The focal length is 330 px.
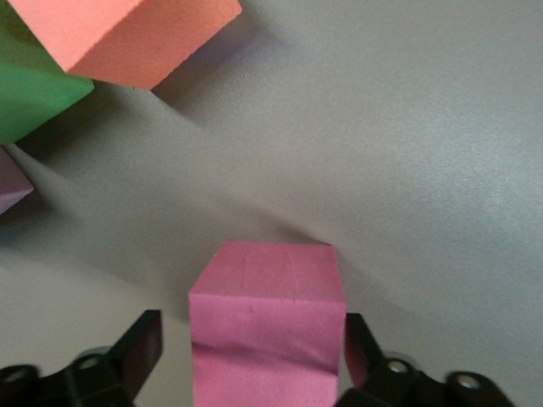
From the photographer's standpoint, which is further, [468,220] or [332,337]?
[468,220]

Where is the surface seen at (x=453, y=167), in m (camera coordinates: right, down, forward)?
(0.088, -0.020, 0.161)

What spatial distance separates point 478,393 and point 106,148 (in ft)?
0.612

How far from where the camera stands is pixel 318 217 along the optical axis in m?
0.173

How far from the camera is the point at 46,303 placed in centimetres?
20.1

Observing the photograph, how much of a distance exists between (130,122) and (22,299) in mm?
134

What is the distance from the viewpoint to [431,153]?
0.525 ft

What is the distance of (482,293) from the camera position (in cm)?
17.7

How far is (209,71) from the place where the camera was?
0.158 m

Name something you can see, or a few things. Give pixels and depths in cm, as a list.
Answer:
- red block [266,326]: 12.3 cm

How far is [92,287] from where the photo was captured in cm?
19.5

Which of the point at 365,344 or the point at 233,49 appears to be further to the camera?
the point at 233,49

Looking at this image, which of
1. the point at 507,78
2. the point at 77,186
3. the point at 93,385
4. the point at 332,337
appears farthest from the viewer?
the point at 77,186

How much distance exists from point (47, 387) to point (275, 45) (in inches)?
6.23

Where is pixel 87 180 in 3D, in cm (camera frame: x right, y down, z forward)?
(-10.1, -1.5, 17.8)

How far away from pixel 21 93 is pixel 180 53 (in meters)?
0.067

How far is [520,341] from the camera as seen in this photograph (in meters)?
0.183

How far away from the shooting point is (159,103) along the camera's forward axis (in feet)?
0.539
